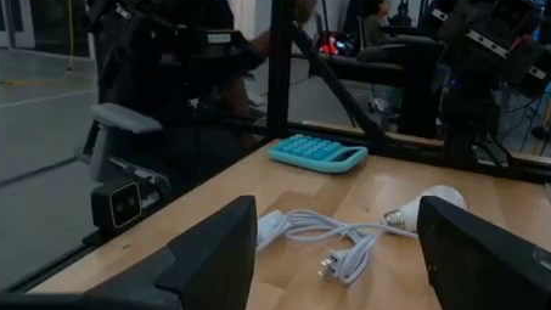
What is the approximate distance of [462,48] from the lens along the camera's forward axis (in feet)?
1.788

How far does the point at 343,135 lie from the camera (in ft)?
2.618

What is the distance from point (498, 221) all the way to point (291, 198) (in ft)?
0.924

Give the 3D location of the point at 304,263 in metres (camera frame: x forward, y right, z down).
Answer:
(0.418, 0.031, 0.112)

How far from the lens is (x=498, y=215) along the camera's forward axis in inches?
21.16

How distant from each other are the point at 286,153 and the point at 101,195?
318 millimetres

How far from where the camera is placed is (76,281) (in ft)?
1.234

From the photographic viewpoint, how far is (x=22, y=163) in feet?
7.512

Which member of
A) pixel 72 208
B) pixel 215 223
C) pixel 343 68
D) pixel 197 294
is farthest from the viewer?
pixel 72 208

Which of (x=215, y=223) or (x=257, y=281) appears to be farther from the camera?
(x=257, y=281)

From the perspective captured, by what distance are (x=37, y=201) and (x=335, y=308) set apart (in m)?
1.976

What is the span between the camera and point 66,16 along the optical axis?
14.872 feet

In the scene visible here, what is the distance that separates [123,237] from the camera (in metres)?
0.446

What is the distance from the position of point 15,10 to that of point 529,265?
567.3 centimetres

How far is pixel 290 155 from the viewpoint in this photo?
667mm

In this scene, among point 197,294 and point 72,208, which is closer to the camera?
point 197,294

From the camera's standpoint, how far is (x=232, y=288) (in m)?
0.084

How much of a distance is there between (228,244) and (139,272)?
1.8cm

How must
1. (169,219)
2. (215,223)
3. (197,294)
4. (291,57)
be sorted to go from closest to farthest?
(197,294) < (215,223) < (169,219) < (291,57)

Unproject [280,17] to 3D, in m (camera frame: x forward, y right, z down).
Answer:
(0.741, 0.010, -0.257)

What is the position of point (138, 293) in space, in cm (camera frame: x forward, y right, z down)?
(6.1, -2.0, 2.1)

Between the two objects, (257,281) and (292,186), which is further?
(292,186)

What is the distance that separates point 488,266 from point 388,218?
1.365 feet
